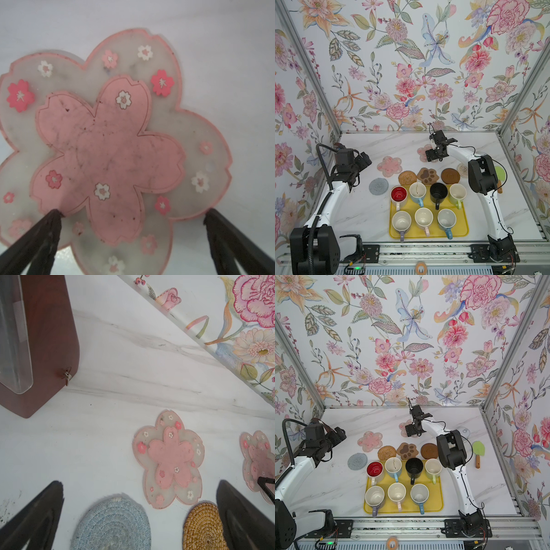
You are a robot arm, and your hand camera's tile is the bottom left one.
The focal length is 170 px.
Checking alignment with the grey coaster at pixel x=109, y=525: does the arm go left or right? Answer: left
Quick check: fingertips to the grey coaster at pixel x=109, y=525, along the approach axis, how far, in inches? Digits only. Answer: 2.8
